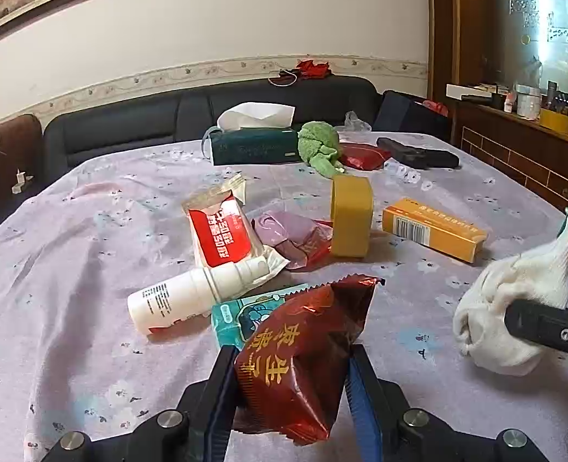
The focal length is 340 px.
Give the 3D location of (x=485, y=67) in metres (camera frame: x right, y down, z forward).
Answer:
(0.894, -0.767, 1.189)

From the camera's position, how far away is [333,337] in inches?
4.02

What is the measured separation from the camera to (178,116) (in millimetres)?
1490

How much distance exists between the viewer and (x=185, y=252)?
0.31 m

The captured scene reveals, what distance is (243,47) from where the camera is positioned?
159.9cm

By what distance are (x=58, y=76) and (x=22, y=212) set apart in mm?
1666

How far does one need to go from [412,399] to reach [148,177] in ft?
1.69

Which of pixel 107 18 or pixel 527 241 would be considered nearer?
pixel 527 241

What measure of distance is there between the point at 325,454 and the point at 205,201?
0.21 metres

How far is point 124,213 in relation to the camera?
0.40 m

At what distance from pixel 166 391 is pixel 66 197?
1.505ft

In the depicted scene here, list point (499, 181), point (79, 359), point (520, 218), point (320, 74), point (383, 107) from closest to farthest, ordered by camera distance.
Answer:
1. point (79, 359)
2. point (520, 218)
3. point (499, 181)
4. point (383, 107)
5. point (320, 74)

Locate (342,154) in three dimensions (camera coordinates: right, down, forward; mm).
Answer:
(95, -126, 537)

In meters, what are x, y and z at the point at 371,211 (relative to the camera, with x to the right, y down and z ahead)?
(0.069, -0.016, 0.260)

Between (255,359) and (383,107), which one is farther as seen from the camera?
(383,107)

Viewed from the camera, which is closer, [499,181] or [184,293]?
[184,293]

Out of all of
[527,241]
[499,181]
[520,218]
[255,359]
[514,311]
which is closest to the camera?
[255,359]

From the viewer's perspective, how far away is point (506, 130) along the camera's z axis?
912 mm

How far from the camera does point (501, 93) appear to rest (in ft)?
3.10

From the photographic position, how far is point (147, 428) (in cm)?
6.6

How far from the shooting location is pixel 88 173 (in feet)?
1.95

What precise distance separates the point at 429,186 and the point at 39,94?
218.5cm

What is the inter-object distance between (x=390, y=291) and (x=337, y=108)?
1453mm
